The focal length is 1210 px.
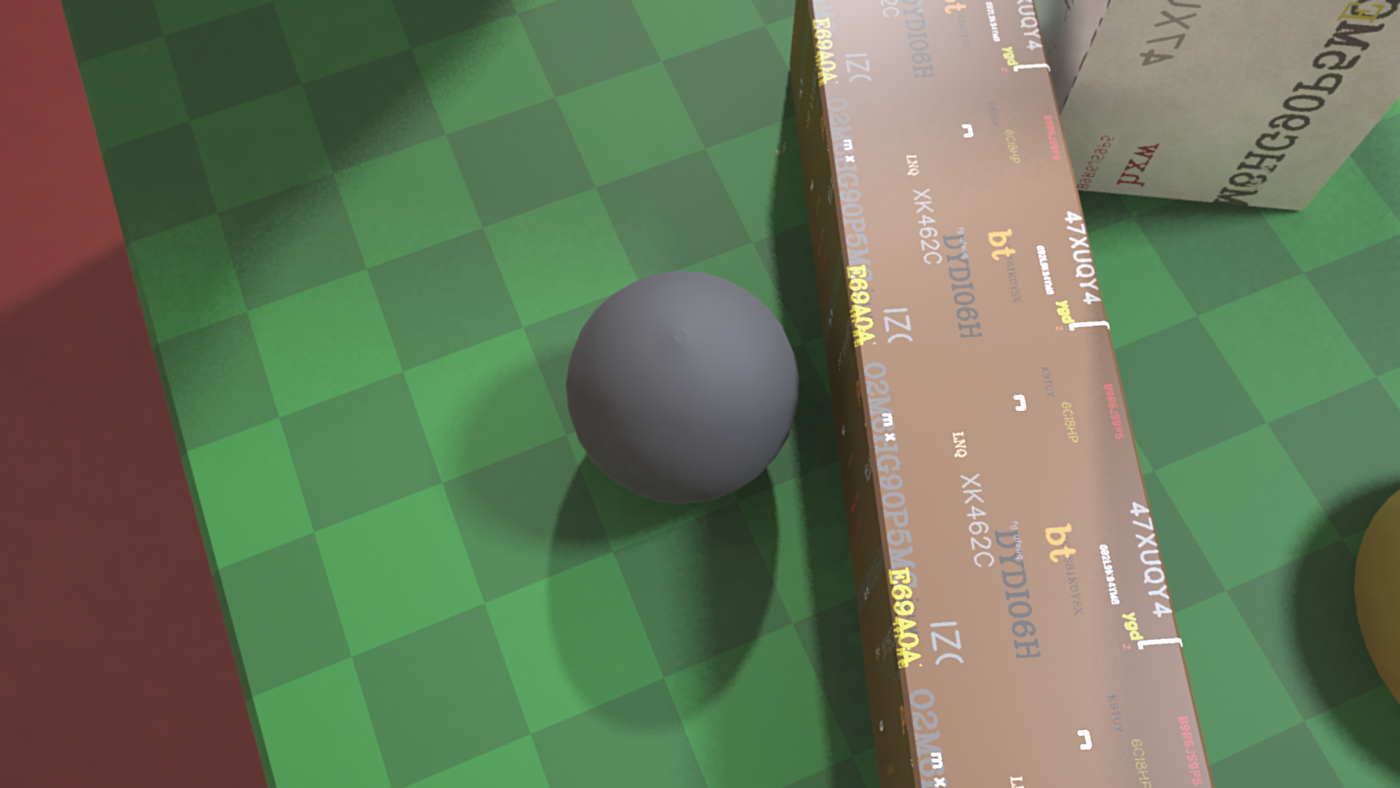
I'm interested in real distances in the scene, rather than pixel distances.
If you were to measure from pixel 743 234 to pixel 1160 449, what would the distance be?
0.316 feet

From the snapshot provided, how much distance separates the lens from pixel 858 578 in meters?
0.223

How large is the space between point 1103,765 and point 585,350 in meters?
0.107

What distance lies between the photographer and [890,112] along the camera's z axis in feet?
0.741

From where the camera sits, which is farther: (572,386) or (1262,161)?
(1262,161)

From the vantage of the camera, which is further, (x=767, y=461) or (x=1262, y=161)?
(x=1262, y=161)

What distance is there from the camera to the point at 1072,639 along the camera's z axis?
0.614ft

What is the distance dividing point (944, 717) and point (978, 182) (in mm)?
96

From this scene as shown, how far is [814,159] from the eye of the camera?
244mm

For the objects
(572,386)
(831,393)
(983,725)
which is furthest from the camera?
(831,393)

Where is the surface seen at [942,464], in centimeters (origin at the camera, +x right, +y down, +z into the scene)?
(4.0, 1.2, 19.8)

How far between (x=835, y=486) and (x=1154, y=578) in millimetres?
66

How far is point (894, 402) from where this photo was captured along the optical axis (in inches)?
7.99

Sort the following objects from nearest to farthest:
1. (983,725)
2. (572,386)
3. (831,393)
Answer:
(983,725)
(572,386)
(831,393)

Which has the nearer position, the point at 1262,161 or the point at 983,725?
the point at 983,725

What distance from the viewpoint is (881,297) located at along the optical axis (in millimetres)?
211

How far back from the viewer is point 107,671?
931 mm

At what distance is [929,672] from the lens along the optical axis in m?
0.185

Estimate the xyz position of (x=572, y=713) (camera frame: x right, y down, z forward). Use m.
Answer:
(-0.023, 0.058, 0.221)

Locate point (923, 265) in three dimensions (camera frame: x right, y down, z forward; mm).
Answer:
(39, -23, 213)

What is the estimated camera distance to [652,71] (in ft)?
0.910

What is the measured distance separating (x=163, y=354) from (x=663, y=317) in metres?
0.114
